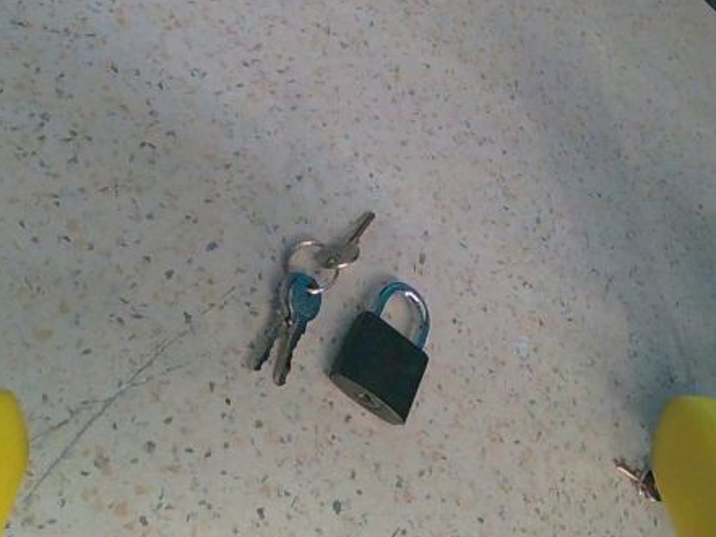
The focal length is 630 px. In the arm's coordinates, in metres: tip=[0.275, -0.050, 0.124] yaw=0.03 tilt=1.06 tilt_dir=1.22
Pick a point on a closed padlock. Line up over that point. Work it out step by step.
Closed padlock: at (380, 364)
Spot straight below the gripper: (118, 470)
Offset right in the image ~ 0.083 m
Offset up in the image ~ 0.039 m
Image right, in the arm's axes = (cos(yaw), sin(yaw)) = (cos(0.03), sin(0.03)) = (1.000, 0.030)
Image up, in the arm's axes = (-sin(yaw), cos(yaw)) = (-0.030, 1.000)
Move = offset right * image right + offset up * image up = 0.083 * (1.000, 0.030) + 0.039 * (-0.030, 1.000) = (0.082, 0.041) m
Target = tip + move = (0.275, -0.050) + (0.082, 0.041) = (0.357, -0.009) m
Length of the move = sqrt(0.082**2 + 0.041**2) = 0.092 m
Lined up before moving (within 0.02 m)? 0.092 >= 0.02, so no
